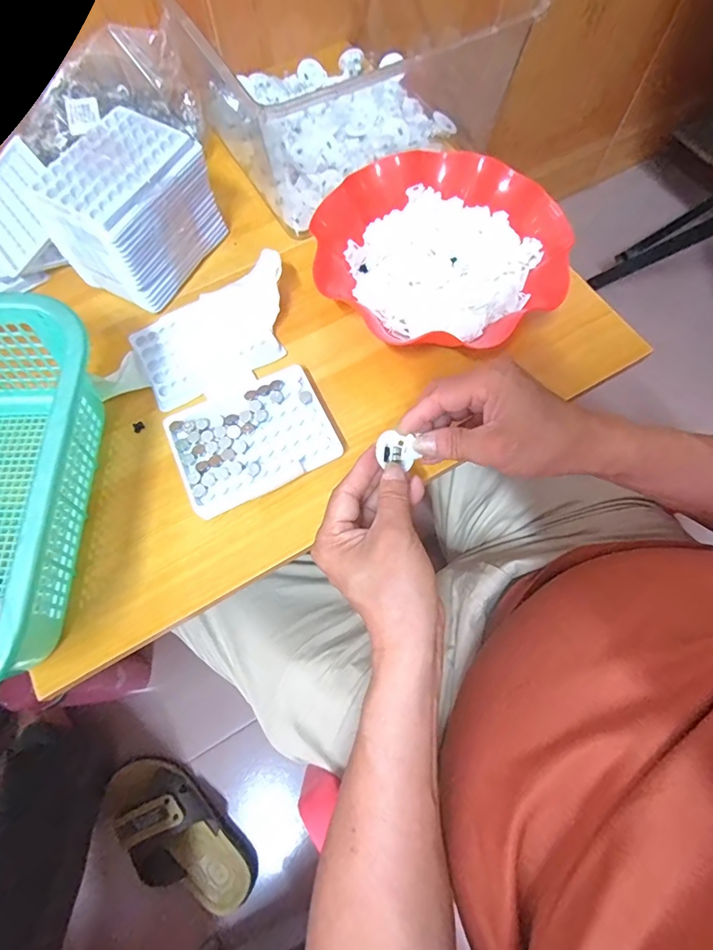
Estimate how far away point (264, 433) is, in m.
0.394
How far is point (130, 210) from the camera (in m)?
0.392
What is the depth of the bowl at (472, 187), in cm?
44.1
